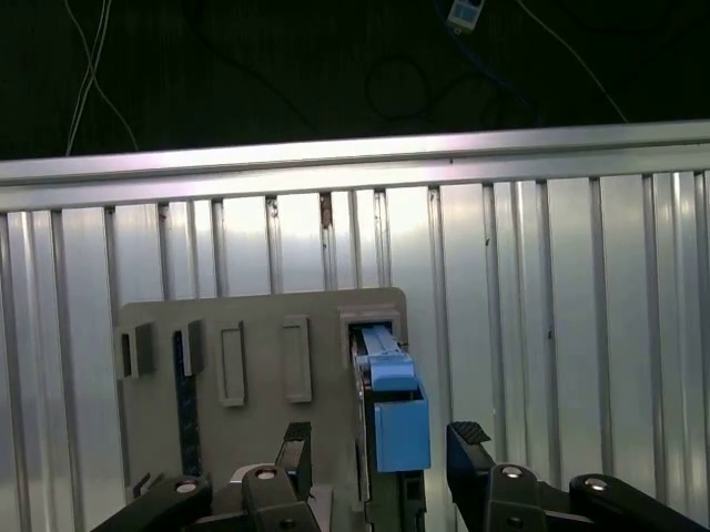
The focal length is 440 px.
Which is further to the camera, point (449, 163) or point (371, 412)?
point (449, 163)

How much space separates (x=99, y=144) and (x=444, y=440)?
1202mm

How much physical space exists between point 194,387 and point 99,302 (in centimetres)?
9.6

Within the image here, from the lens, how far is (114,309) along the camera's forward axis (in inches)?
12.77

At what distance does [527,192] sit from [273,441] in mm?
259

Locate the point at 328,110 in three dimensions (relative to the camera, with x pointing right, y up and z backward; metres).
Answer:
(-0.061, 0.421, -1.150)

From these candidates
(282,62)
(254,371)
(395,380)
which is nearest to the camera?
(395,380)

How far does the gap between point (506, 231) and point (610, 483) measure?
23.9cm

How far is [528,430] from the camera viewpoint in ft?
1.07

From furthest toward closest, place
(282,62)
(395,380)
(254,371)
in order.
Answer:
(282,62)
(254,371)
(395,380)

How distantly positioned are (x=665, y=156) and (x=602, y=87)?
1.02 m

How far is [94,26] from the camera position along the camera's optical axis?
3.776 feet

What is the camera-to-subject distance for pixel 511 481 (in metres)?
0.11

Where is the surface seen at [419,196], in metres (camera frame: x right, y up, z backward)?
(0.049, 0.054, -0.323)

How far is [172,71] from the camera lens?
1.15 metres

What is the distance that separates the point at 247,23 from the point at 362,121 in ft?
1.29

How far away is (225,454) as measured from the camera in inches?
12.46

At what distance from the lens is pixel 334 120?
115.1 centimetres

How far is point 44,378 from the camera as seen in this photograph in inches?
12.74

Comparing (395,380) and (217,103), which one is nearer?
(395,380)

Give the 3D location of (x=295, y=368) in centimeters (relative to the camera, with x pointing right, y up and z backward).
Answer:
(-4.0, -6.8, -30.8)

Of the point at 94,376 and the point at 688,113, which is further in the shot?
the point at 688,113

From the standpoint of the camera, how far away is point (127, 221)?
1.056 feet
